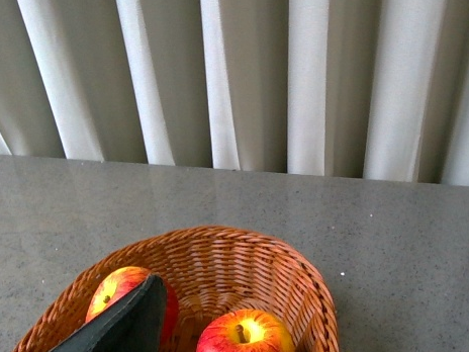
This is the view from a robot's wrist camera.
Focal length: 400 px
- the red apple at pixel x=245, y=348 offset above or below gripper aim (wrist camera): 15.8 cm down.
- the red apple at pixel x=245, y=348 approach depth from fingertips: 11.5 cm.
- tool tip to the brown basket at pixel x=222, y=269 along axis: 26.1 cm.
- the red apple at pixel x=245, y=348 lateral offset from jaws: 3.9 cm to the left.
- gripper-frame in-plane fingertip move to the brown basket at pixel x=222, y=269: 7.8 cm to the left, then 20.7 cm down.
